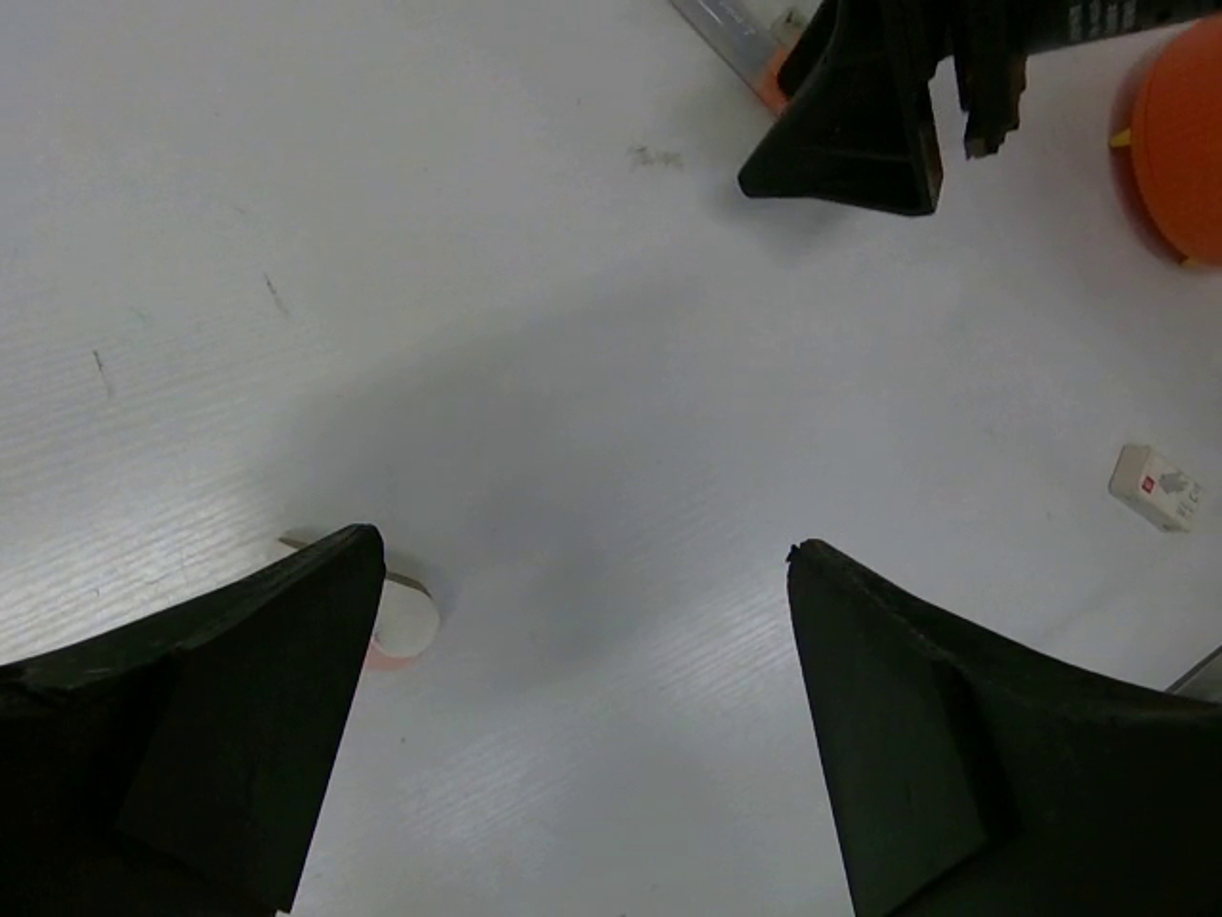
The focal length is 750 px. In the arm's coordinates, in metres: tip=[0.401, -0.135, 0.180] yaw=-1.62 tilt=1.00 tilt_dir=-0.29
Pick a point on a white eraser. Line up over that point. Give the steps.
White eraser: pixel (1148, 482)
Where the gripper would land: (455, 533)
Gap right in the image ≈ 0.388 m
Gap up in the image ≈ 0.031 m
Image right, in the arm's axes = (cos(yaw), sin(yaw)) = (cos(-1.62), sin(-1.62)) = (-0.049, -0.999)
Image up, in the arm's axes = (-sin(yaw), cos(yaw)) = (0.999, -0.049)
Move = gap right × image right + gap up × image up = 0.388 × (-0.049, -0.999) + 0.031 × (0.999, -0.049) = (0.012, -0.389) m
New position = tip + move = (0.401, -0.135) + (0.012, -0.389) = (0.413, -0.524) m
Length of the move = √(0.012² + (-0.389)²) = 0.389 m
Already lined up (within 0.02 m)? 0.389 ≥ 0.02, so no
